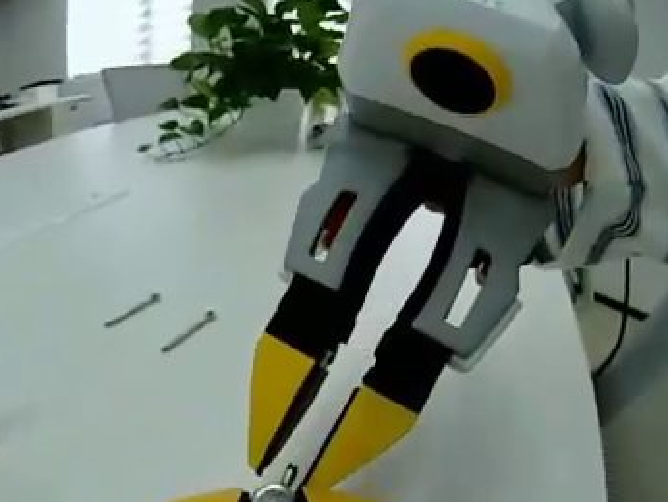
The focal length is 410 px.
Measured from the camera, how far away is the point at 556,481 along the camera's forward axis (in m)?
0.19

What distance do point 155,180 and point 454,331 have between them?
0.56m

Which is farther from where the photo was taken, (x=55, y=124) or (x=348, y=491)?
(x=55, y=124)

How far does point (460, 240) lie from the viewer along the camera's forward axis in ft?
0.42

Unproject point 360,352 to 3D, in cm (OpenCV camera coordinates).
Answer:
(1.9, 6.8, 27.2)

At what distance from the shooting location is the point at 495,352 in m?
0.29

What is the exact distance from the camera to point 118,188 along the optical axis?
0.53 m

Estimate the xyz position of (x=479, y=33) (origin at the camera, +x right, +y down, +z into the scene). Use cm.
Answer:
(3.5, -5.1, 8.2)

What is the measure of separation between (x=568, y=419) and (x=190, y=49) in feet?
10.72

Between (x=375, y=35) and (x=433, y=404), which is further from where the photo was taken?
(x=433, y=404)

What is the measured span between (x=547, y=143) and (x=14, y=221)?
0.55m

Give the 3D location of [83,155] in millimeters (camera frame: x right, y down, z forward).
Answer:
(-499, -217, 717)

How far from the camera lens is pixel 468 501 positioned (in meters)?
0.17

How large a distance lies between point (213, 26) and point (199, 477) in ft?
2.81

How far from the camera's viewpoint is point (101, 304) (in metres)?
0.28

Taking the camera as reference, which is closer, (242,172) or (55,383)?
(55,383)

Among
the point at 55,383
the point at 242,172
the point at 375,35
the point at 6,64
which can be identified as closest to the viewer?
the point at 375,35

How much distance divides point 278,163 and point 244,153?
0.300 ft

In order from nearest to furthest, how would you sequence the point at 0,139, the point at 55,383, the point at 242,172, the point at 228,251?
the point at 55,383 → the point at 228,251 → the point at 242,172 → the point at 0,139

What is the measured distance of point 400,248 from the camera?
442 mm

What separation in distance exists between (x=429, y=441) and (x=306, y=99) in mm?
662

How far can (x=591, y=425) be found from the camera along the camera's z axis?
0.23m

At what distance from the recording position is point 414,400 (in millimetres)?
117
